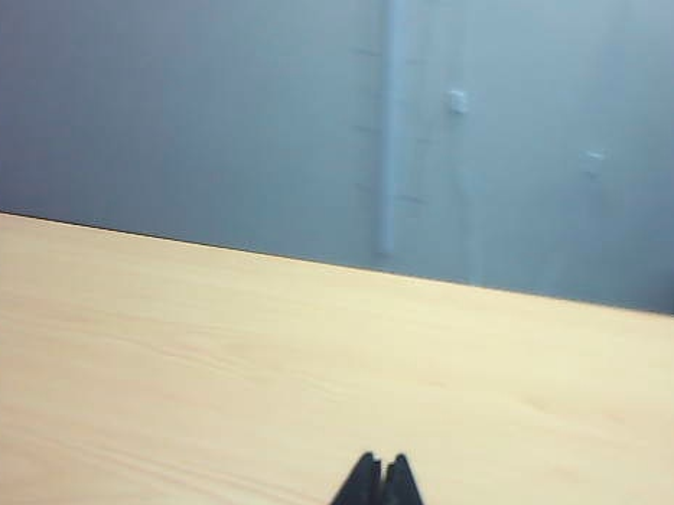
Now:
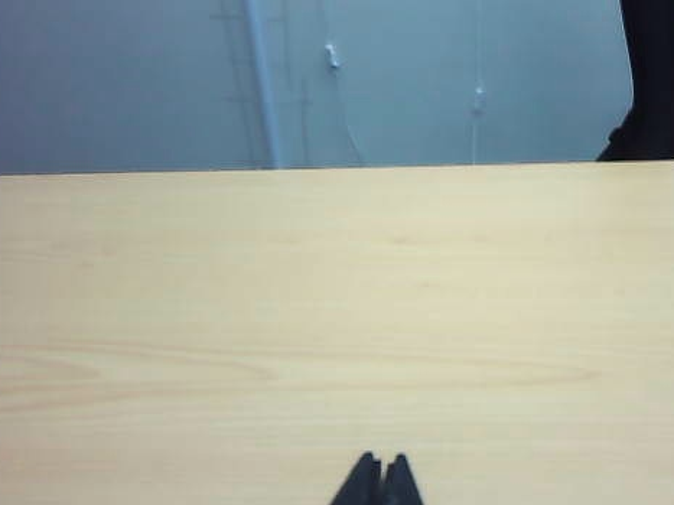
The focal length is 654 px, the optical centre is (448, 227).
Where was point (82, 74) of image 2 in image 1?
[228, 85]
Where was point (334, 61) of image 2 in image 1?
[460, 107]
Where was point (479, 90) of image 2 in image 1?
[596, 154]
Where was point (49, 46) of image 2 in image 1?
[203, 57]
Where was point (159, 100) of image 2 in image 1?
[291, 119]
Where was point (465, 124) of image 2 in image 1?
[576, 185]
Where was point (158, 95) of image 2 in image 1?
[291, 115]
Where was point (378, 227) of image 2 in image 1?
[519, 378]
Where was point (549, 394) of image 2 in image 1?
out of view
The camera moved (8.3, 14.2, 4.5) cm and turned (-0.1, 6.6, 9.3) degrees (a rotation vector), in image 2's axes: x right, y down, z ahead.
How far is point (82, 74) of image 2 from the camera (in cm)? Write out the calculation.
Same point in image 1: (228, 85)
Lens distortion: small
Corrected for the turn = (228, 85) rotated by (0.1, -6.6, -9.3) degrees = (119, 122)
Disparity in y = 122 - 74 = 48 px
Pixels from centre = 122 - 227 = -105 px
Depth = (focal length * move down - pixels from centre * move ahead) / disparity = (654 * 14.2 - (-105) * 4.5) / 48 = (9286.8 - (-472.5)) / 48 = 9759.3 / 48 = 203.3 cm
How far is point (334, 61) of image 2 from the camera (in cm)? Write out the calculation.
Same point in image 1: (460, 107)
Lens distortion: small
Corrected for the turn = (460, 107) rotated by (0.1, -6.6, -9.3) degrees = (365, 111)
Disparity in y = 111 - 61 = 50 px
Pixels from centre = 111 - 227 = -116 px
Depth = (focal length * move down - pixels from centre * move ahead) / disparity = (654 * 14.2 - (-116) * 4.5) / 50 = (9286.8 - (-522)) / 50 = 9808.8 / 50 = 196.2 cm
